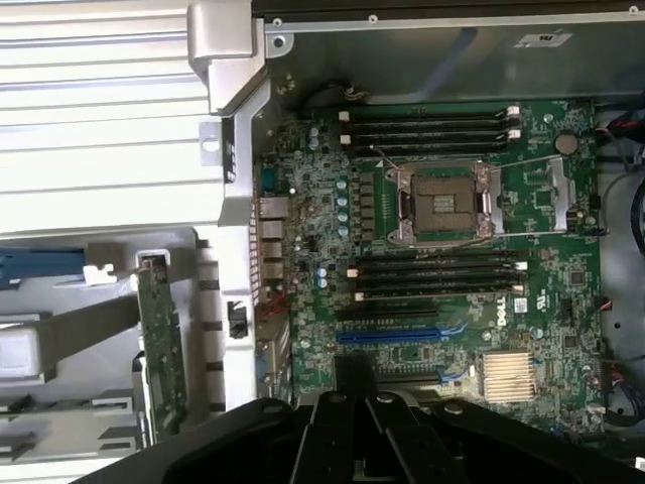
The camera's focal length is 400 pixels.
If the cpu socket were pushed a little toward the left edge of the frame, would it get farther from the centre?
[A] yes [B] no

B

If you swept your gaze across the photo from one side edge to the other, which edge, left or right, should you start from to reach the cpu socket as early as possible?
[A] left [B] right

B

